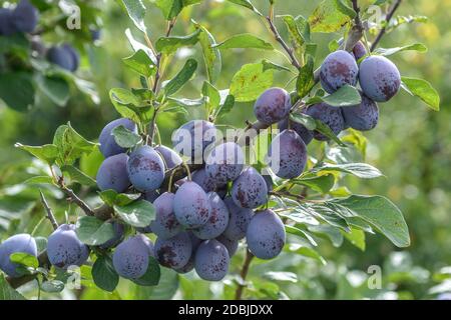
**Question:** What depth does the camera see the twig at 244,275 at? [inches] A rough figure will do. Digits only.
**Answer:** 42

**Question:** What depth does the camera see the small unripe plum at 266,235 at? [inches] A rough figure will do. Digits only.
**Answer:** 32

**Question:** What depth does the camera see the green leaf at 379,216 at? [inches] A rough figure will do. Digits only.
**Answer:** 33

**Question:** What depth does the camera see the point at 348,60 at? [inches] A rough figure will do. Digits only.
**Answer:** 32

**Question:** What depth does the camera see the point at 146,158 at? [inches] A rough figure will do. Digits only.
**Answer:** 32

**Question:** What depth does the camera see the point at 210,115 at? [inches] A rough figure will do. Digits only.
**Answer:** 34

